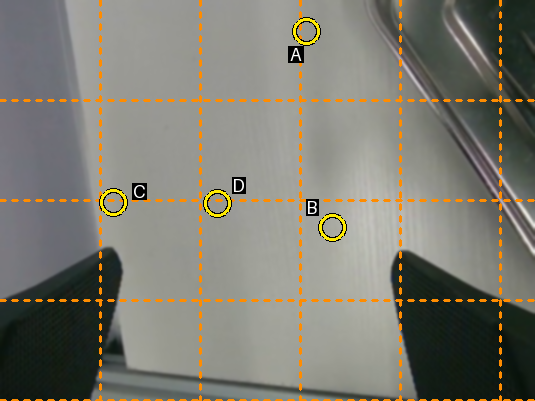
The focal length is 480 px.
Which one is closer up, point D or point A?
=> Point A is in front.
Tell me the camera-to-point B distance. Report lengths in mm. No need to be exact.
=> I'd say 322 mm.
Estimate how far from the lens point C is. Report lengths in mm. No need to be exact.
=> I'd say 378 mm.
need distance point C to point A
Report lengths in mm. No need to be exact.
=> They're about 198 mm apart.
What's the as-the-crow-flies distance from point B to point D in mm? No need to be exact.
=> That's roughly 85 mm.
